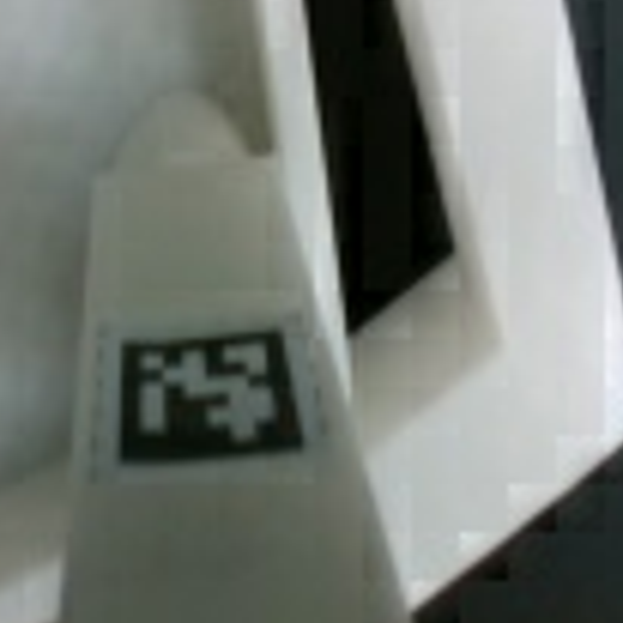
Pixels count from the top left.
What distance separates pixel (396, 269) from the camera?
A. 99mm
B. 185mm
B.
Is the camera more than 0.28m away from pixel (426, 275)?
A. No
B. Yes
A.
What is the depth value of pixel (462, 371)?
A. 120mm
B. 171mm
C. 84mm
B.
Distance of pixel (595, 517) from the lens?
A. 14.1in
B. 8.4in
B.
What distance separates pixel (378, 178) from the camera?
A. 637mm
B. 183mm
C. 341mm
B.
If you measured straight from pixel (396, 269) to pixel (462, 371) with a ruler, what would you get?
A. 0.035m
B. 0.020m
B.
